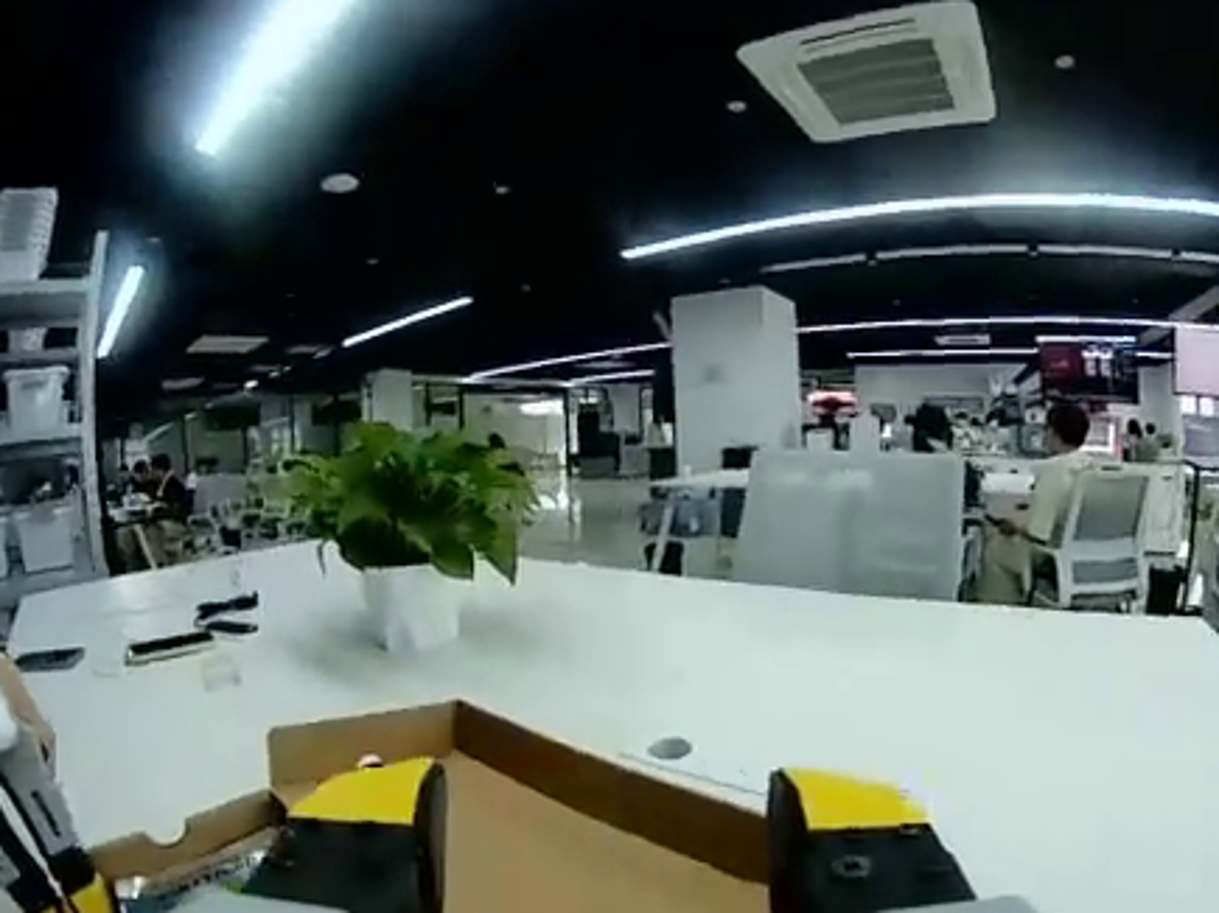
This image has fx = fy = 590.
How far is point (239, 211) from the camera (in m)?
2.720
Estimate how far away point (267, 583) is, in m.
1.242
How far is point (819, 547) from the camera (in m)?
1.073
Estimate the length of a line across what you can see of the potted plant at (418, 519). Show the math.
True span ≈ 27.1 cm
Edges: (351, 564), (512, 457)
Span in the image = √((512 − 351)² + (564 − 457)²) = 193 px
